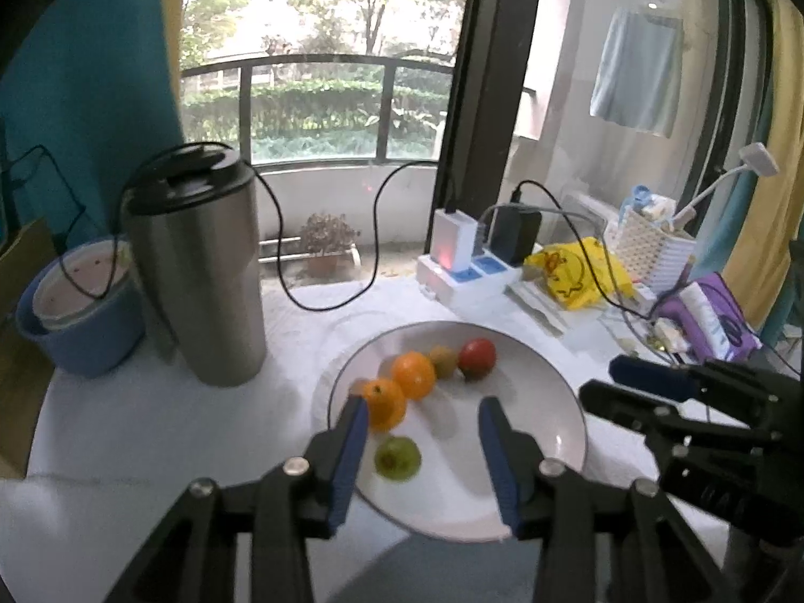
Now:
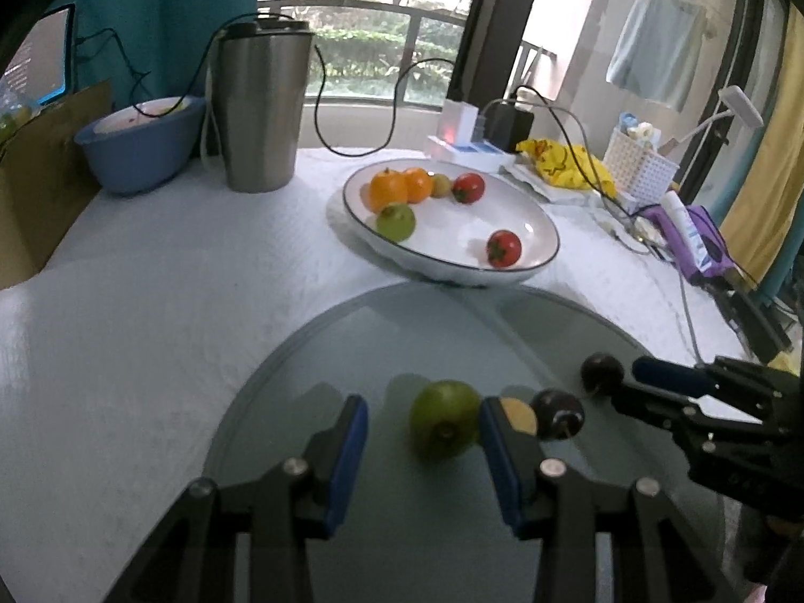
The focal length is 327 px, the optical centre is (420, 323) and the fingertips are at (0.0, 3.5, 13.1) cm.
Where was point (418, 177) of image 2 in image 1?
[416, 373]
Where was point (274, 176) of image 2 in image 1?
[243, 369]
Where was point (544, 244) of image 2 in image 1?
[573, 444]
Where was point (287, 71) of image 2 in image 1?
[227, 247]
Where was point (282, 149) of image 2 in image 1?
[244, 339]
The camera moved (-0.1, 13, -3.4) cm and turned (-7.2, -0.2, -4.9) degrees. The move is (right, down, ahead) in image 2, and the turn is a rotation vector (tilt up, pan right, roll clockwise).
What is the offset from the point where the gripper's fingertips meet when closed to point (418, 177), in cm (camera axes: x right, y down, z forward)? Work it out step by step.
Same point in image 1: (416, 373)
Lens distortion: too large to triangulate
Depth ≈ 25.8 cm
Right of the camera ≈ -0.1 cm
Down from the camera ≈ -12.5 cm
Offset = (right, down, depth) − fingertips = (-0.1, -12.5, 25.8) − (0.0, 3.5, 13.1) = (-0.1, -16.0, 12.7) cm
Between the fingers? no
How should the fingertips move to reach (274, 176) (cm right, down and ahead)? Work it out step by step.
Same point in image 1: (243, 369)
Lens distortion: too large to triangulate
Depth ≈ 25.8 cm
Right of the camera ≈ -13.4 cm
Down from the camera ≈ -13.6 cm
Offset = (right, down, depth) − fingertips = (-13.4, -13.6, 25.8) − (0.0, 3.5, 13.1) = (-13.4, -17.1, 12.7) cm
Between the fingers? no
